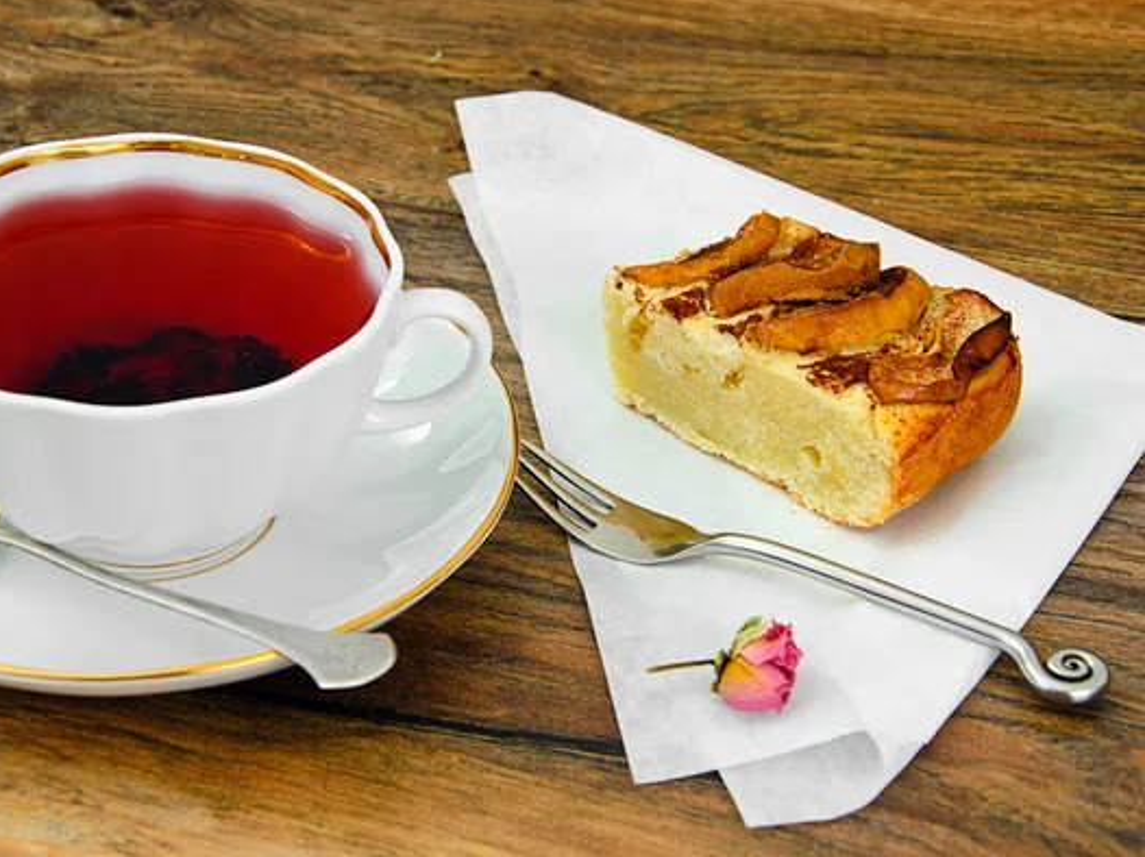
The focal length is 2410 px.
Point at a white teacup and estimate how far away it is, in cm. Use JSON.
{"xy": [177, 440], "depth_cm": 42.1}
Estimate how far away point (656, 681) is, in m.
0.465
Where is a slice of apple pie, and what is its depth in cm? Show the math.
Position in the image: (813, 366)
Opposite edges: (604, 309), (1013, 414)
Span in the image = √((1013 - 604)² + (414 - 309)²) = 422 px
Actual span ≈ 9.2 cm
Distance from the camera = focal length · actual span / span in the image = 2410 · 9.2 / 422 = 52.5 cm
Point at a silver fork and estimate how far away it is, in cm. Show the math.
Position in the image: (682, 542)
Opposite edges: (516, 481), (1104, 681)
Span in the image = √((1104 - 516)² + (681 - 481)²) = 621 px
Actual span ≈ 12.8 cm
Distance from the camera = focal length · actual span / span in the image = 2410 · 12.8 / 621 = 49.7 cm
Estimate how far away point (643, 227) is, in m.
0.613
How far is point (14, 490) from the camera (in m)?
0.432
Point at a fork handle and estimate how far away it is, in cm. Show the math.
Position in the image: (1043, 677)
Opposite edges: (712, 538), (1104, 686)
Span in the image = √((1104 - 712)² + (686 - 538)²) = 419 px
Actual span ≈ 8.1 cm
Distance from the camera = focal length · actual span / span in the image = 2410 · 8.1 / 419 = 46.6 cm
